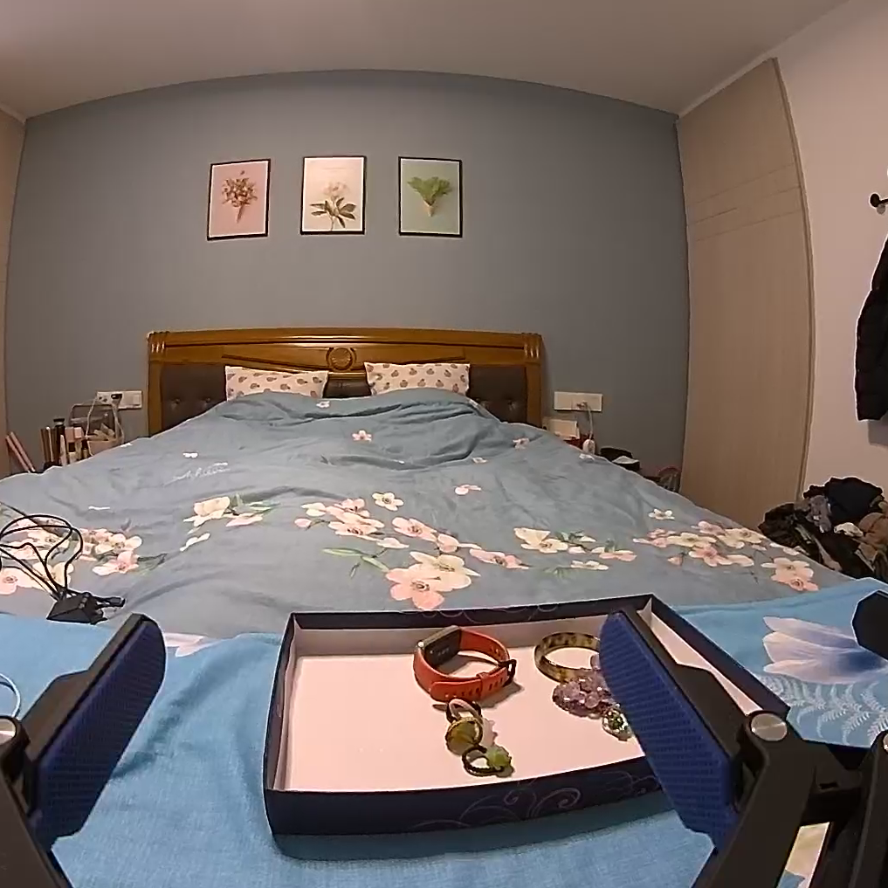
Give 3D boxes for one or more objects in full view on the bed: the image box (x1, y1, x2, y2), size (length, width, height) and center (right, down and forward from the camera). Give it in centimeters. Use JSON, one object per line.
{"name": "dark blue box lid", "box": [264, 595, 788, 836], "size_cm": [27.4, 2.2, 2.6], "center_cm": [5.9, 17.0, 22.6]}

